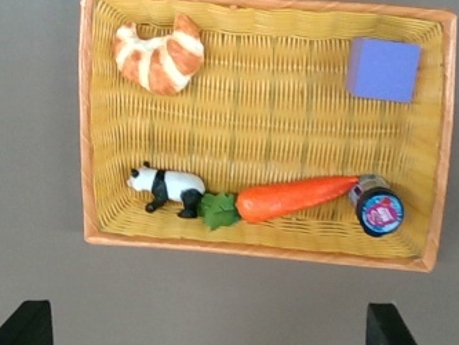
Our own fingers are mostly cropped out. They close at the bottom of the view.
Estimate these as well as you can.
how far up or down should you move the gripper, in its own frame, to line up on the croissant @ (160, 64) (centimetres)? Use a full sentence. Looking through the wrist camera, the vertical separation between the gripper's forward line and the croissant @ (160, 64) is 10.0 cm up.
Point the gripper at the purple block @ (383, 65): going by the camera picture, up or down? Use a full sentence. From the wrist cam's viewpoint, getting the tool on the purple block @ (383, 65) means going up.
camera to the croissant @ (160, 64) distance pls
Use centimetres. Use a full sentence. In this image, the depth of the croissant @ (160, 64) is roughly 58.4 cm.
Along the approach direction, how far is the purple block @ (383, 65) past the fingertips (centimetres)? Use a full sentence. The remaining forward travel before the fingers are even with the purple block @ (383, 65) is 40.3 cm.
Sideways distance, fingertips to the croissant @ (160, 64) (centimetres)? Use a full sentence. Compared with the fingertips, the croissant @ (160, 64) sits off to the side by 8.0 cm left.
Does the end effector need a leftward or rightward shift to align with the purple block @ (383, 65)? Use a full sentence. Relative to the end effector, the purple block @ (383, 65) falls on the right.
